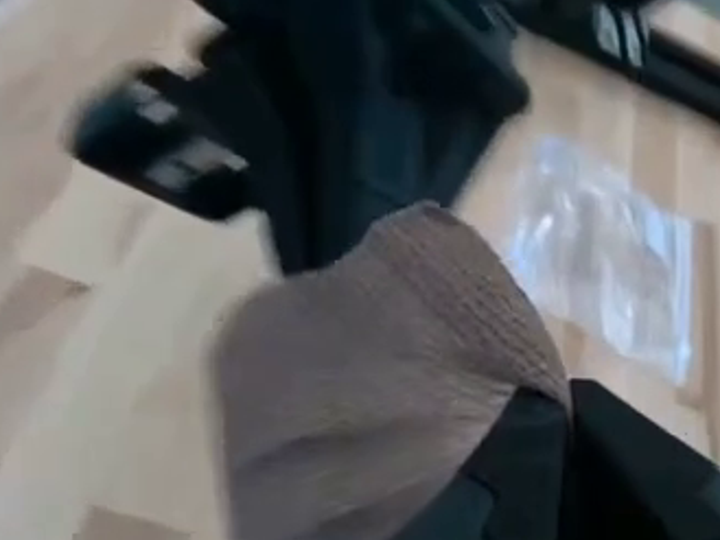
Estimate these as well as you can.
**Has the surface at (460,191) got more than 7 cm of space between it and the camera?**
yes

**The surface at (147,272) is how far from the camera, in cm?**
40.9 cm

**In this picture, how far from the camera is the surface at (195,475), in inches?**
14.0 in

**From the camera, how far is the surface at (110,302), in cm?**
39.5 cm

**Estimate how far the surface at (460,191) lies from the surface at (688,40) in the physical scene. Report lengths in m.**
0.623 m

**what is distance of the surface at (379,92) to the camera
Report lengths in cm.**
15.4 cm

